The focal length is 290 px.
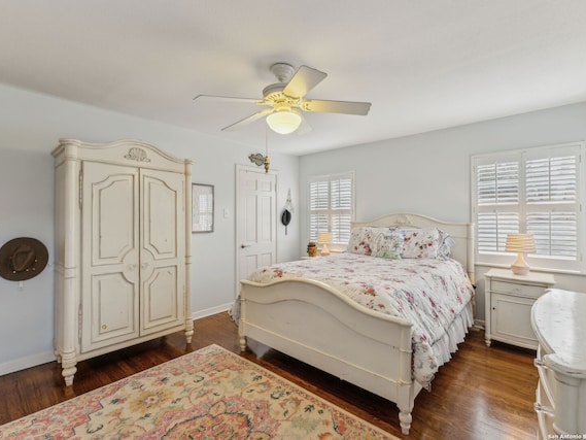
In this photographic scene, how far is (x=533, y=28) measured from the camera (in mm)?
1754

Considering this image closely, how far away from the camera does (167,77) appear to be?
2.53 m

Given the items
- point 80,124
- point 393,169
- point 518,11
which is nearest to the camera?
point 518,11

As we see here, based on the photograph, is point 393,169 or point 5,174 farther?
point 393,169

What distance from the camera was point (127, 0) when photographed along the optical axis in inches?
64.4

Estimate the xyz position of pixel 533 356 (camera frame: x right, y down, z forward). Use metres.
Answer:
(2.34, 1.32, 2.71)

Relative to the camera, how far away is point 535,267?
3.11m

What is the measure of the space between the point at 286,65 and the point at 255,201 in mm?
2827

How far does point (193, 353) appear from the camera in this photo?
2975mm

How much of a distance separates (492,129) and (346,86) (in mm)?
2127

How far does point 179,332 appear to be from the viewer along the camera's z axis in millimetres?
3606

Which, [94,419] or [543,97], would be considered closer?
[94,419]

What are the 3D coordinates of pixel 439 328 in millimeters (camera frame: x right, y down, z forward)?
(1147, 845, 2216)

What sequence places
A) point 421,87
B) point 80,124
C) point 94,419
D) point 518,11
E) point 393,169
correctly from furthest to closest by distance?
point 393,169 → point 80,124 → point 421,87 → point 94,419 → point 518,11

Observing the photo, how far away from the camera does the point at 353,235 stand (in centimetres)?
416

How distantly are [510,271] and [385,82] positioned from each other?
2.52 m

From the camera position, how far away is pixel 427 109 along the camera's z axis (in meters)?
3.13

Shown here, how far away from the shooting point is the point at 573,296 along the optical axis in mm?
1608

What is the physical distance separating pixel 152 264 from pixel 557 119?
456 cm

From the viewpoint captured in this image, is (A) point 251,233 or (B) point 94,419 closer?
(B) point 94,419

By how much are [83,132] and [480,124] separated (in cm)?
455

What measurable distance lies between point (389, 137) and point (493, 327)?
2.77m

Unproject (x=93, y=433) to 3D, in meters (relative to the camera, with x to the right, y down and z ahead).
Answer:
(-1.26, 1.35, 1.90)
